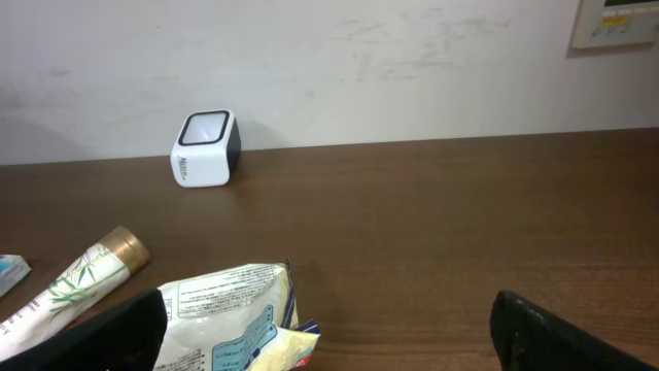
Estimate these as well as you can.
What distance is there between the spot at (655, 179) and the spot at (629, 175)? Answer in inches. 1.0
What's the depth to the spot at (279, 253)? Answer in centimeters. 38.2
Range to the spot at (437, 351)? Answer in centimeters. 26.0
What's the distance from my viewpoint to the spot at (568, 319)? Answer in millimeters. 273
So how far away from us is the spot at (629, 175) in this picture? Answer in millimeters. 451
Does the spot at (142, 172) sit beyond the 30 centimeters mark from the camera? Yes.
